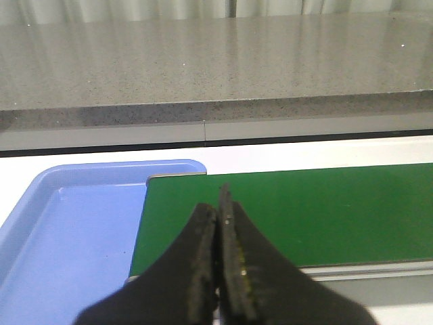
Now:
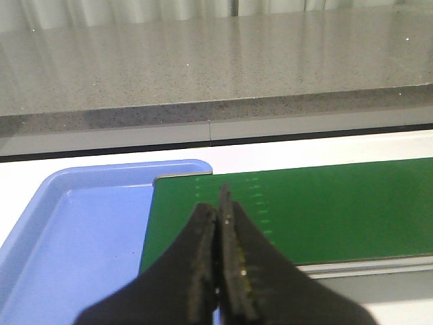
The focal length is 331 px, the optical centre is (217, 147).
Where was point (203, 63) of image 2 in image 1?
[199, 64]
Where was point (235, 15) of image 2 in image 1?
[233, 16]
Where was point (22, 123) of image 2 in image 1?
[15, 118]
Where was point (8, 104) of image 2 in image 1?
[1, 99]
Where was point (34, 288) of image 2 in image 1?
[23, 285]
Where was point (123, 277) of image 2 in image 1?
[114, 276]
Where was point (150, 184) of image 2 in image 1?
[143, 183]
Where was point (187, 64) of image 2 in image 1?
[184, 64]
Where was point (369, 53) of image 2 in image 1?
[364, 58]
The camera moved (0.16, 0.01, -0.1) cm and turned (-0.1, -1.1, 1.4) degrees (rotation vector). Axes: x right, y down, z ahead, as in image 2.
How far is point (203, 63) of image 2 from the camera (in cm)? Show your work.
Same point in image 1: (199, 64)
Lens distortion: small
Corrected for the turn = (199, 64) rotated by (0.1, 1.1, -1.4) degrees = (203, 64)
Shift in y = 64 − 63 = 1 px, too small to triangulate
Depth by eye ≈ 73.3 cm
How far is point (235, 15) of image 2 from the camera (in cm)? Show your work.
Same point in image 1: (233, 16)
Lens distortion: small
Corrected for the turn = (233, 16) rotated by (0.1, 1.1, -1.4) degrees = (236, 15)
Shift in x = 236 − 235 = 1 px, too small to triangulate
Depth by eye ≈ 110.8 cm
